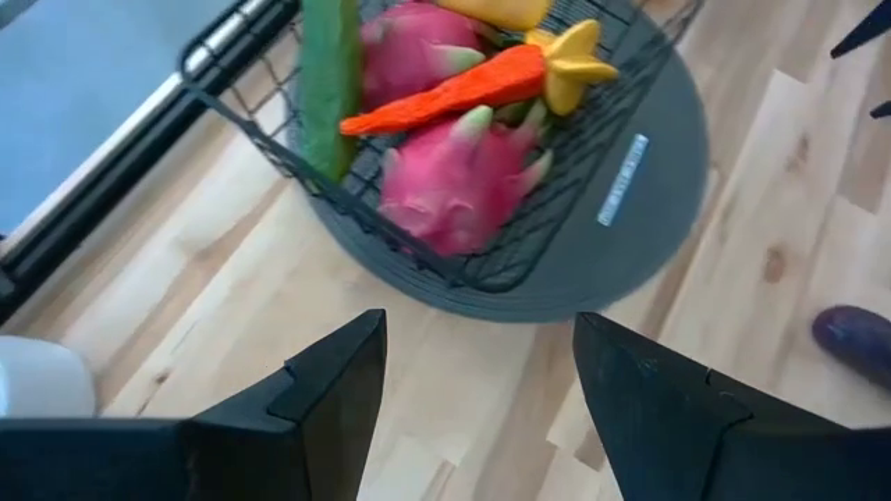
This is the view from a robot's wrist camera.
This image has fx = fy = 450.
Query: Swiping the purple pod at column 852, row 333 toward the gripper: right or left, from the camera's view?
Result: left
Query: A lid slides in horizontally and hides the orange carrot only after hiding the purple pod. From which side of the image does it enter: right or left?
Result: right
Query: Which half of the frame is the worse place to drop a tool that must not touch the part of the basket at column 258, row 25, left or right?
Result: left
